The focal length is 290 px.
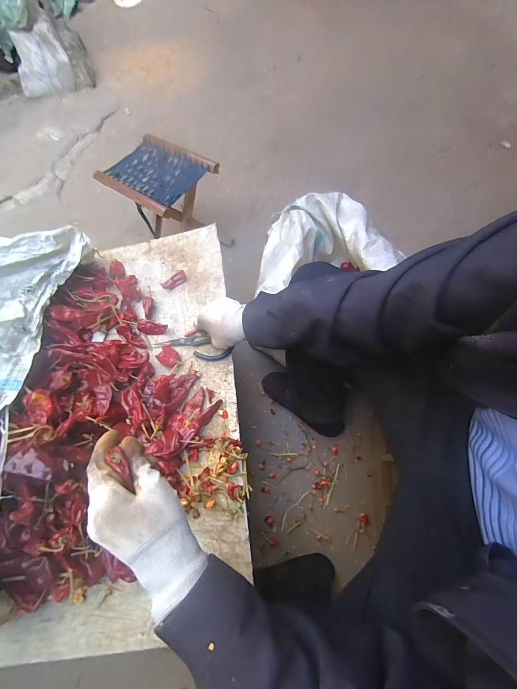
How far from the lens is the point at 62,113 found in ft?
5.27

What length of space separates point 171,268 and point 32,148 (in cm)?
151.4

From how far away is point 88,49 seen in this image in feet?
5.56

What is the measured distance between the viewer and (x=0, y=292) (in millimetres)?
508

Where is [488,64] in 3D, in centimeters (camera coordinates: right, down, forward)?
(95.6, -116.9, 124.8)

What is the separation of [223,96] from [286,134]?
0.49 meters

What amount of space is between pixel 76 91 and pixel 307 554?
8.327ft

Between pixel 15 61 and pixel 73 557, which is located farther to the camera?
pixel 15 61

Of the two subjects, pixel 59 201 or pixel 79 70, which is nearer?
pixel 59 201

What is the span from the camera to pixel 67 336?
1.861ft

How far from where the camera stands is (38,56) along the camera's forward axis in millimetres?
1558

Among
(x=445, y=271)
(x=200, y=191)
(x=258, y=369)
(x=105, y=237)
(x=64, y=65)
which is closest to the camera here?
(x=445, y=271)

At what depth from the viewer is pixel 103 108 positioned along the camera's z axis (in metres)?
1.65

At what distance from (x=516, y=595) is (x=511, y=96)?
1795 mm

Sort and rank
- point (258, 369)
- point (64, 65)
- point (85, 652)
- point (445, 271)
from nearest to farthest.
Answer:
1. point (445, 271)
2. point (85, 652)
3. point (258, 369)
4. point (64, 65)

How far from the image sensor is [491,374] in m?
0.27

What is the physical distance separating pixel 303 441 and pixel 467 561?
0.51 meters

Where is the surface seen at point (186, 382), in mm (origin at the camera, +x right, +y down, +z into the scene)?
(-139, 74, 558)

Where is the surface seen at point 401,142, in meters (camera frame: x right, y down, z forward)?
(0.594, -0.842, 1.234)

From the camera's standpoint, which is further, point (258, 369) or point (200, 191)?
point (200, 191)

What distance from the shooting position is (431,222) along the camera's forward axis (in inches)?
45.60

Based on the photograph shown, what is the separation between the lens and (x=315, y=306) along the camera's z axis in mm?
395

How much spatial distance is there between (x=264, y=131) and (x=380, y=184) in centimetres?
65.2
